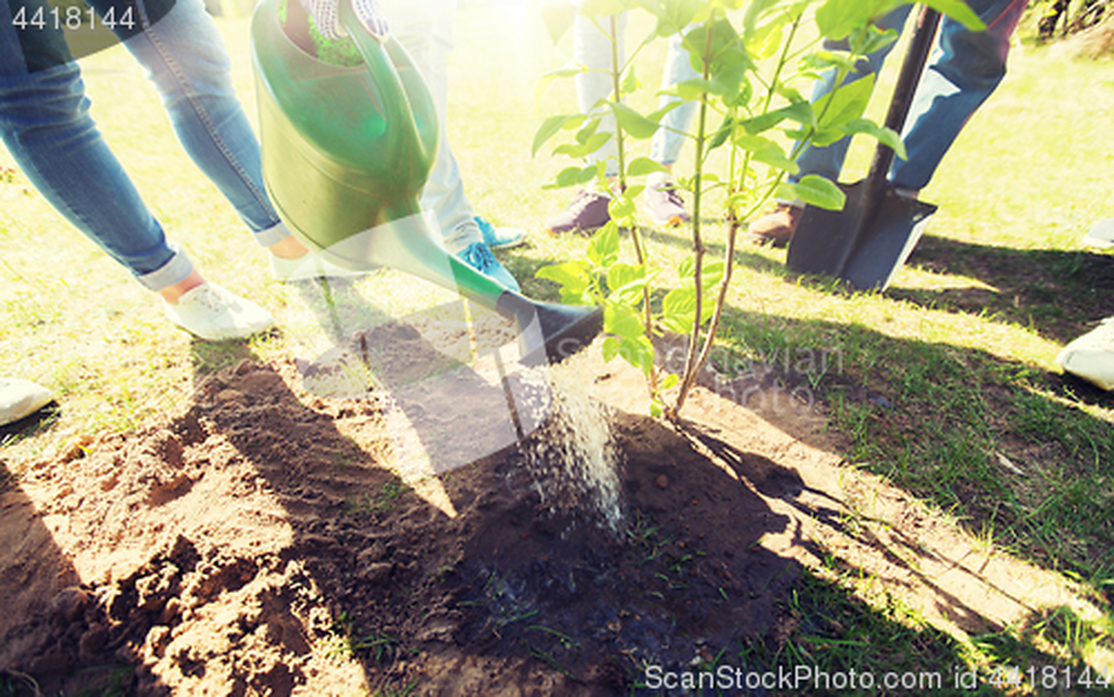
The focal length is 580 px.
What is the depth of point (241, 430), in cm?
82.1
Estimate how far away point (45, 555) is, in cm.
69.3
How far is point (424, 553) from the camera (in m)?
0.706
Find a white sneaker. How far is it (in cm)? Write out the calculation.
Pixel: (217, 315)
Endpoints: (163, 306), (272, 321)
Size in pixels = √((272 - 163)² + (321 - 306)²) = 110 px
Real size ≈ 19.7 cm
Depth = focal length × real size / size in pixels = 580 × 19.7 / 110 = 103.9 cm
